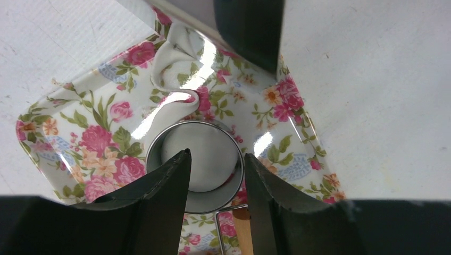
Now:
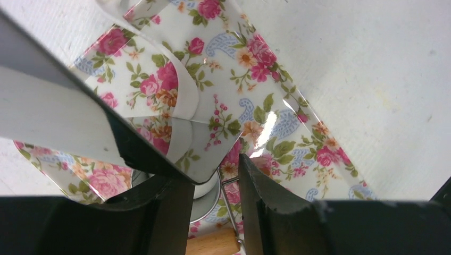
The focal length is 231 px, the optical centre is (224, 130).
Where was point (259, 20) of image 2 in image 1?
[295, 65]
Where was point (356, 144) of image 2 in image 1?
hidden
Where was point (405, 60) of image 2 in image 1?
[417, 148]
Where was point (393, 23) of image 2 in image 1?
[418, 110]
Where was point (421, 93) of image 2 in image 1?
[422, 183]
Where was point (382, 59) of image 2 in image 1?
[397, 140]
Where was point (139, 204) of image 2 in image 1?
on the gripper
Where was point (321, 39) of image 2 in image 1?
[348, 103]
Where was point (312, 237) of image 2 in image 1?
on the gripper
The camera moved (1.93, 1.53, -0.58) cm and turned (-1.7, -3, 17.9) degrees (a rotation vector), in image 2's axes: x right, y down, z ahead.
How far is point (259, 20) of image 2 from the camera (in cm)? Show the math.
Match in image 1: (295, 65)
Lens distortion: small
With the camera's turn undone = (295, 65) rotated by (1.7, 3, -17.9) degrees = (284, 35)
Parallax in x = 284 − 259 = 25 px
Pixels from centre = 284 − 224 = 60 px
Depth = (focal length × move right − pixels from centre × move ahead) / parallax = (231 × 1.93 − 60 × (-0.58)) / 25 = (445.83 − (-34.8)) / 25 = 480.63 / 25 = 19.2 cm
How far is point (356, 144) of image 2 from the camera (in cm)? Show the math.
Match in image 1: hidden, so can't triangulate
Depth by eye ≈ 21.0 cm
